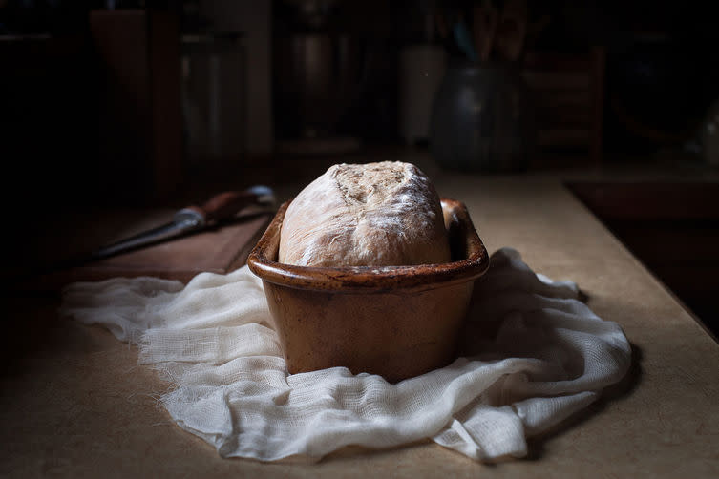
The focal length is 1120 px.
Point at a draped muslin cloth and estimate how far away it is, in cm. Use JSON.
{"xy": [340, 405], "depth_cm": 67.9}
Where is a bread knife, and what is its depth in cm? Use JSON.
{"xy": [192, 219], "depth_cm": 106.8}
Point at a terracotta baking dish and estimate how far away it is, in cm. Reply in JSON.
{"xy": [371, 306], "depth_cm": 67.4}
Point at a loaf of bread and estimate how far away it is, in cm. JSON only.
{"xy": [366, 218], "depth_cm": 70.8}
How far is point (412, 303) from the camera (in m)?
0.678
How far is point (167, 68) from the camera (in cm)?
124.2
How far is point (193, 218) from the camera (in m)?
1.068
